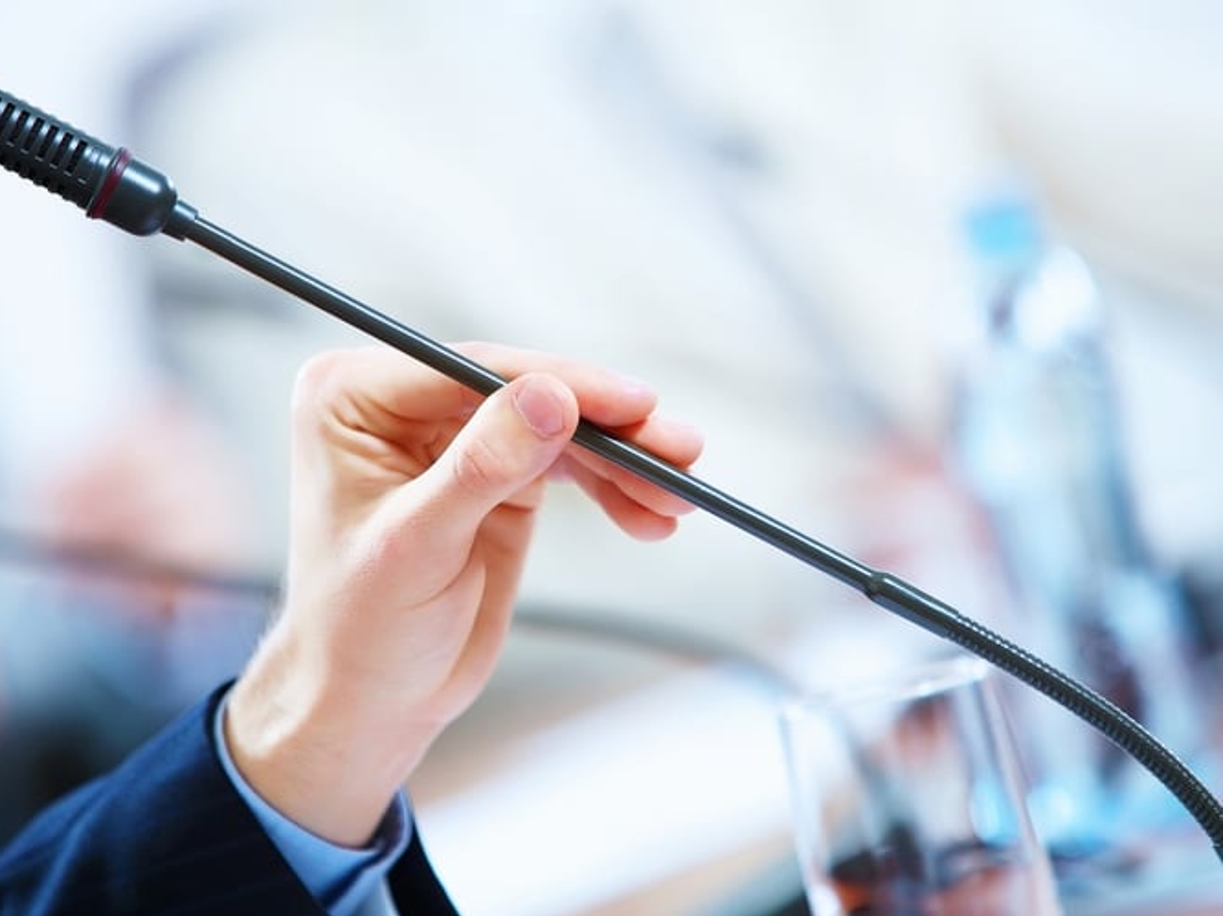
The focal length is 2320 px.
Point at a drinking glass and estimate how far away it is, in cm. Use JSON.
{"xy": [920, 830], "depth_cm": 65.3}
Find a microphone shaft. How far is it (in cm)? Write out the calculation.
Position in the image: (493, 382)
Edge pixels: (190, 228), (867, 580)
Size in the image = √((867 - 190)² + (580 - 228)²) = 763 px
Actual size ≈ 19.0 cm
Depth = focal length × actual size / size in the image = 2320 × 19.0 / 763 = 57.8 cm
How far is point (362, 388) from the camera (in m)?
0.674
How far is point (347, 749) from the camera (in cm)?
69.2
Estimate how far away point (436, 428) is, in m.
0.689
